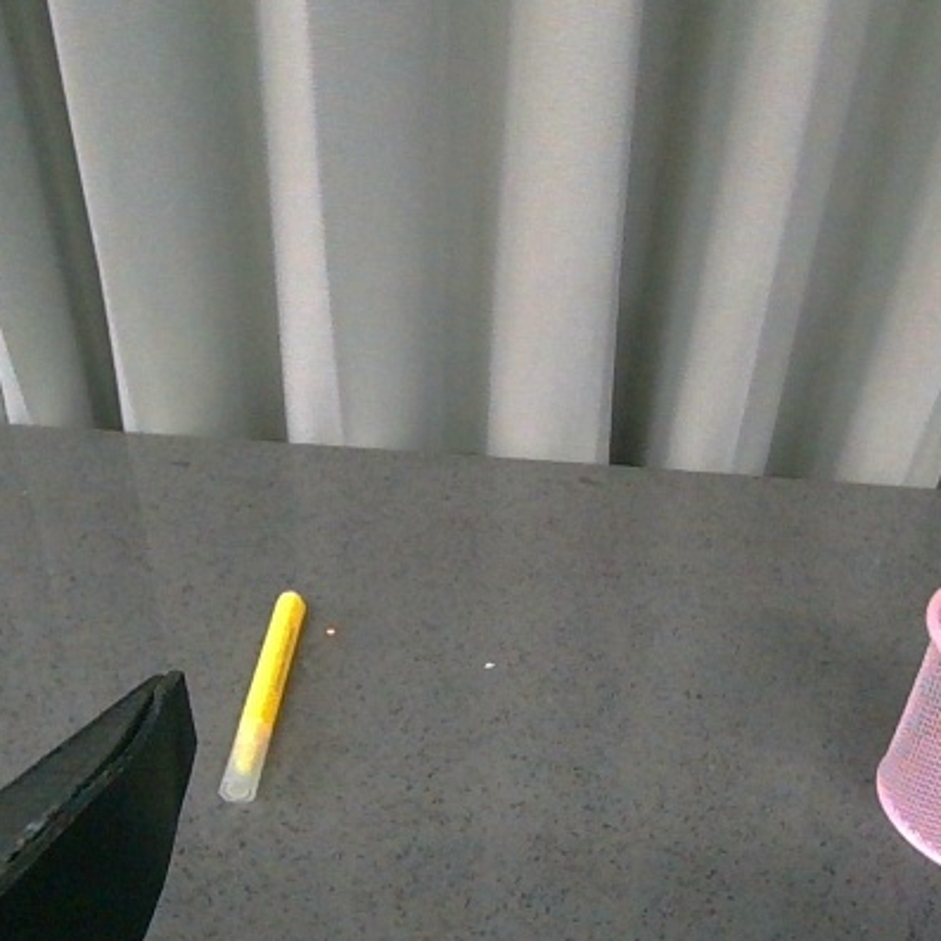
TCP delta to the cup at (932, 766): right: 17.7 centimeters, down: 21.1 centimeters, forward: 20.2 centimeters
